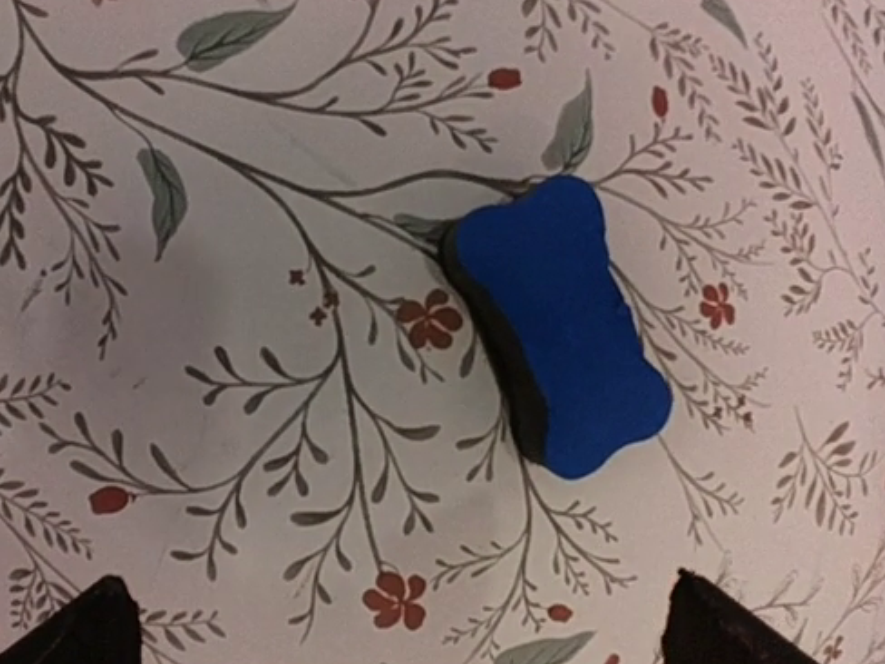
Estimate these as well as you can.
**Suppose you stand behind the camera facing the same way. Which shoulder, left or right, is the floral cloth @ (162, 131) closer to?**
Left

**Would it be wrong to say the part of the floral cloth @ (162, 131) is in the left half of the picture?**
No

